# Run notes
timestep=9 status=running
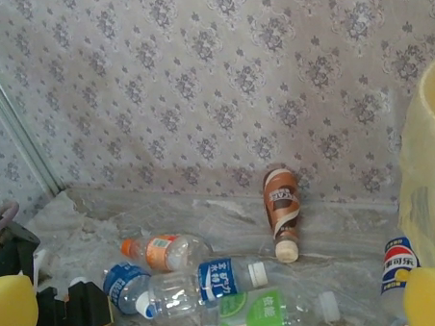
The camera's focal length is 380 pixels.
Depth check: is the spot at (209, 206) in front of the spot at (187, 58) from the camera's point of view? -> no
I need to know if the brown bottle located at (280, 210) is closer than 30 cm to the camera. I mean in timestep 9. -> no
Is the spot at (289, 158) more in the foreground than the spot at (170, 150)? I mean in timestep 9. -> yes
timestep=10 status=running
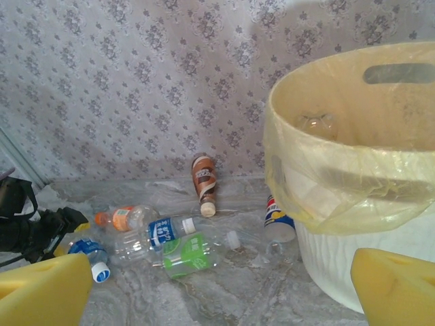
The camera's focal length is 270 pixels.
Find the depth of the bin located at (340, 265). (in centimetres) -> 32.4 cm
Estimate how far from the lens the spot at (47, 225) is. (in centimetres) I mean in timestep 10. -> 50.9 cm
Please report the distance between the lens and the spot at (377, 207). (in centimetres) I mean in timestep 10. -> 22.2 cm
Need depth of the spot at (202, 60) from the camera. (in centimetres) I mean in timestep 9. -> 60.7 cm
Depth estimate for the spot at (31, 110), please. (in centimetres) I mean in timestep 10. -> 74.5 cm
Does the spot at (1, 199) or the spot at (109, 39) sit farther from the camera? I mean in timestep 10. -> the spot at (109, 39)
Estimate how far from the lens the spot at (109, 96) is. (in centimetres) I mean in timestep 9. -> 73.9 cm
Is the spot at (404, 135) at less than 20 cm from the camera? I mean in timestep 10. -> no
